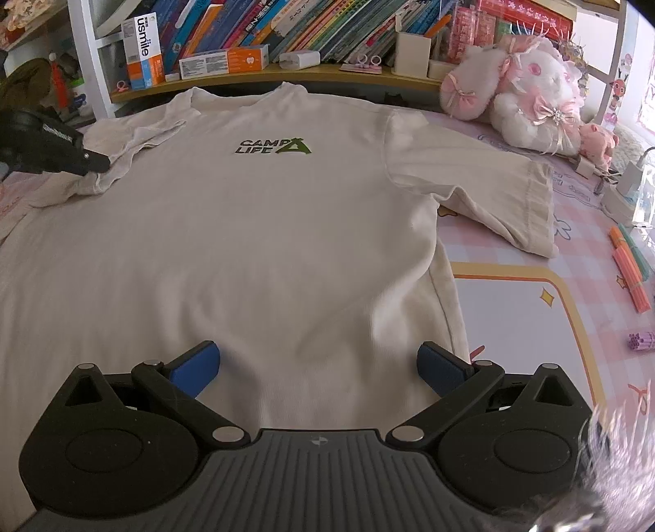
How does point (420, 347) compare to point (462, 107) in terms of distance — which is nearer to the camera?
point (420, 347)

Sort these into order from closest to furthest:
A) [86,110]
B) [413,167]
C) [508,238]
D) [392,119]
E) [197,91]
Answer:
[508,238] → [413,167] → [392,119] → [197,91] → [86,110]

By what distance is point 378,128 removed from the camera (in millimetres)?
327

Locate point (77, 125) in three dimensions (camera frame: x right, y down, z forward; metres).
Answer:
(-0.541, -0.336, 0.473)

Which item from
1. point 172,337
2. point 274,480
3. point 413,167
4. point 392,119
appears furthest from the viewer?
point 392,119

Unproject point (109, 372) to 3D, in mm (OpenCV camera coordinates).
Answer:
(-118, 56, 138)

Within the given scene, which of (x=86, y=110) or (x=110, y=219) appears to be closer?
(x=110, y=219)

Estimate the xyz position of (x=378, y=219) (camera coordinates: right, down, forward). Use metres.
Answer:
(0.043, -0.038, 0.211)

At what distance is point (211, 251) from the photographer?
0.197 meters

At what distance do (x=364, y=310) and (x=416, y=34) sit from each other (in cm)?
44.3

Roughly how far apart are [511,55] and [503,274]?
330 mm

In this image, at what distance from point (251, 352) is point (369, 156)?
0.715 ft

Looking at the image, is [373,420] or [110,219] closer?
[373,420]

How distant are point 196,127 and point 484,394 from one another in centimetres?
39.3

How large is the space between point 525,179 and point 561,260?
0.393ft

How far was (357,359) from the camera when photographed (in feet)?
0.472

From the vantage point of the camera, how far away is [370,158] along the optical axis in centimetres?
27.5

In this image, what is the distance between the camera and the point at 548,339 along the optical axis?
0.500ft

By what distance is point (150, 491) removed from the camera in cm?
3.6

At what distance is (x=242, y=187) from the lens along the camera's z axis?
244 mm

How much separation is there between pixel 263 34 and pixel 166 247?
16.98 inches

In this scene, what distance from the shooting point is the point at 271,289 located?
0.578ft

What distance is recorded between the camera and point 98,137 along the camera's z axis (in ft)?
1.217
